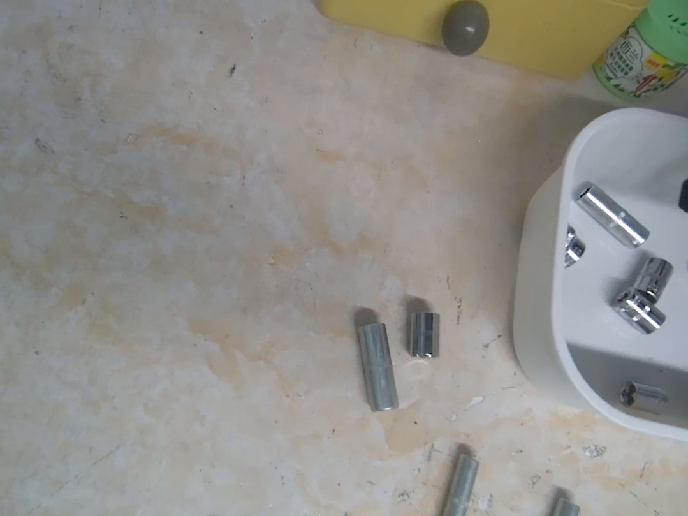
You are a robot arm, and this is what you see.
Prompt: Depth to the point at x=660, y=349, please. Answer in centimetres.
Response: 28.1 centimetres

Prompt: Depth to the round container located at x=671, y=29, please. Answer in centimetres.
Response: 28.6 centimetres

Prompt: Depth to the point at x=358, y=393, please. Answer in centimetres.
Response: 25.5 centimetres

